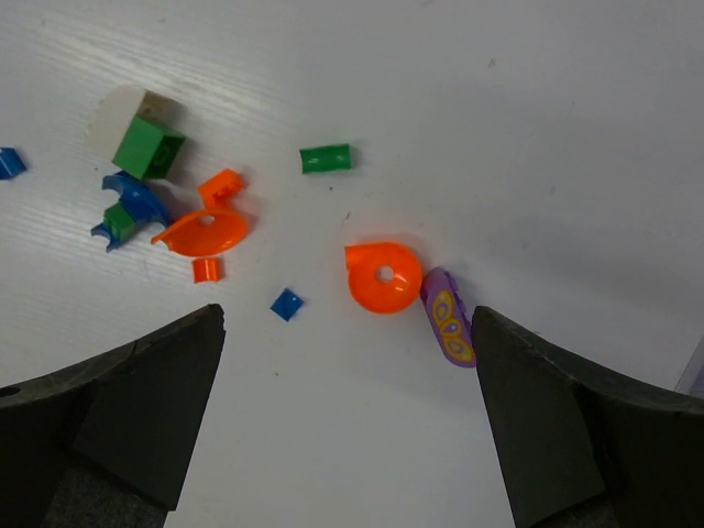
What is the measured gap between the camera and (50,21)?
0.860ft

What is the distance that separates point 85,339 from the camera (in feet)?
1.002

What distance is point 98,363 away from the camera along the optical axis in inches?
3.68

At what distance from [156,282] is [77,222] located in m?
0.065

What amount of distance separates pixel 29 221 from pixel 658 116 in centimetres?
41.9

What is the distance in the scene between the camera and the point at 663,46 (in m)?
0.264

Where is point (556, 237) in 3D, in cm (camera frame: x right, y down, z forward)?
(13.1, -1.6, 28.9)

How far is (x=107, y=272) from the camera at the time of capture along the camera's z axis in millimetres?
295

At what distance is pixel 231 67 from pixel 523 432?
0.854 feet

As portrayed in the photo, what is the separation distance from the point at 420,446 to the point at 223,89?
284 millimetres

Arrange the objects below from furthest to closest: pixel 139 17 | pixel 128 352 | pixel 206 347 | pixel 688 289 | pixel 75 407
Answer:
1. pixel 688 289
2. pixel 139 17
3. pixel 206 347
4. pixel 128 352
5. pixel 75 407

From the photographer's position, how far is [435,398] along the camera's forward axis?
31.3cm

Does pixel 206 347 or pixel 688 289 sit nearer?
pixel 206 347

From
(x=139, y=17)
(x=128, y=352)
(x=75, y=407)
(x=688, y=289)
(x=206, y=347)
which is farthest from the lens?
(x=688, y=289)

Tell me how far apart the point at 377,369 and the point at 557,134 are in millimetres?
198

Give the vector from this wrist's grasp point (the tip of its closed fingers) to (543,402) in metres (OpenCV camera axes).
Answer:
(0.043, 0.011, -0.060)

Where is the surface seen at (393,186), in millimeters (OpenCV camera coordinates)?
(21, -49, 282)

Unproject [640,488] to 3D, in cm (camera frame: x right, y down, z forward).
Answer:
(4.0, 3.2, 6.1)

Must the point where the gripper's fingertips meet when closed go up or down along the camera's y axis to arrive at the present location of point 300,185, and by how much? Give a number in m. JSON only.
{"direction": "up", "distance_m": 0.068}

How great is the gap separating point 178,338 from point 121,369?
2.5 centimetres

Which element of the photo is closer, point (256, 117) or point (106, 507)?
point (106, 507)

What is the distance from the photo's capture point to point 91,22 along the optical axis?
0.861 ft

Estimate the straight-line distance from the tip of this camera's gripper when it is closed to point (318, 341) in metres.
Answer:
0.162

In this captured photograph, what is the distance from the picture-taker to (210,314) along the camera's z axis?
0.459 ft

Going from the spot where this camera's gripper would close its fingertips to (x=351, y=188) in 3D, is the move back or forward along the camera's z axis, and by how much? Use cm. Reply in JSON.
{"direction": "forward", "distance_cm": 13.3}

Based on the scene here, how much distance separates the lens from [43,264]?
0.294m

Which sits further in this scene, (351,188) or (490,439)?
(490,439)
